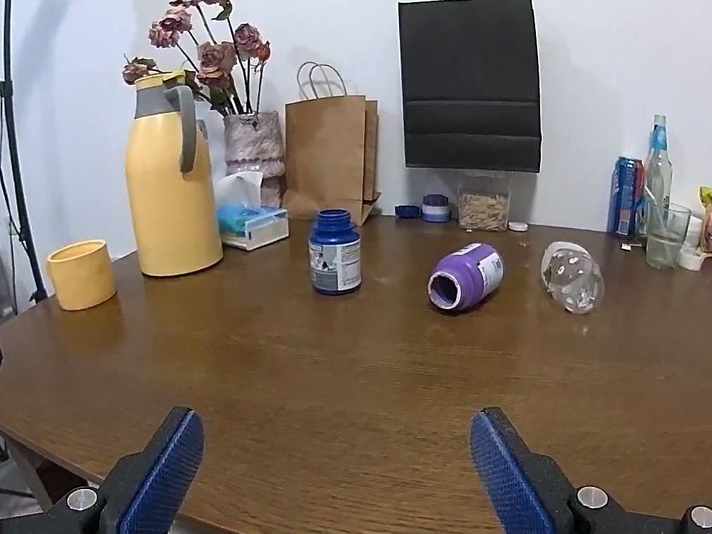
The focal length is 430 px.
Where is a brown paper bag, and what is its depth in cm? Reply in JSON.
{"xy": [329, 133], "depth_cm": 83.5}
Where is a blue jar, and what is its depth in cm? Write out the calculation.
Pixel: (333, 244)
Endpoints: (333, 209), (335, 294)
Span in pixels = √((335 − 333)² + (294 − 209)²) = 85 px
Real span ≈ 10.3 cm
Distance = focal length × real span / span in pixels = 430 × 10.3 / 85 = 52.1 cm
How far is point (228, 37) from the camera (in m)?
0.873
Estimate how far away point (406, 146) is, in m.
0.755
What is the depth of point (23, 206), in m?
0.860
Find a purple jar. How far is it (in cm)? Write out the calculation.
Pixel: (466, 276)
Endpoints: (452, 252), (478, 303)
Span in pixels = √((478 − 452)² + (303 − 252)²) = 57 px
Real span ≈ 6.3 cm
Distance = focal length × real span / span in pixels = 430 × 6.3 / 57 = 47.5 cm
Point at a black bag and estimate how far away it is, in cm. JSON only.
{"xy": [469, 54], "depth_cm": 64.0}
